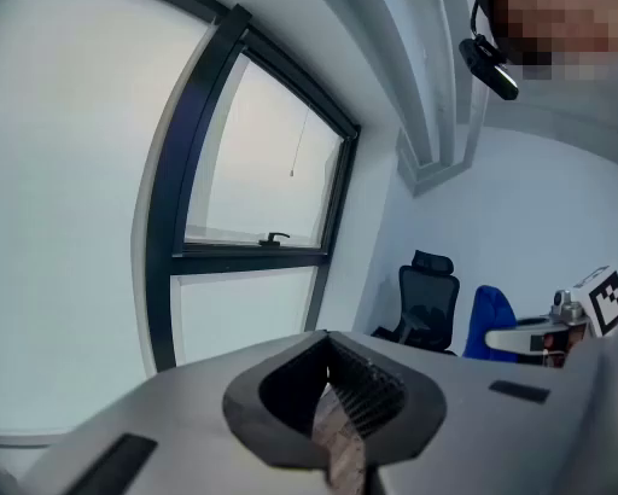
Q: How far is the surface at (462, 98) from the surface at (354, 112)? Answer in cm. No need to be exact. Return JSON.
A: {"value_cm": 120}
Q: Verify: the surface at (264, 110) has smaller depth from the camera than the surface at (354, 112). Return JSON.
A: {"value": true}
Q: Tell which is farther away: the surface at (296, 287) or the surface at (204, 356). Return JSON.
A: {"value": "surface at (296, 287)"}
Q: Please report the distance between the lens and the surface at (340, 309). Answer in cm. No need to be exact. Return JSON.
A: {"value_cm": 107}
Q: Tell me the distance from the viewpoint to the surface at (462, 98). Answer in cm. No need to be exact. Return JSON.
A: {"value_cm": 100}
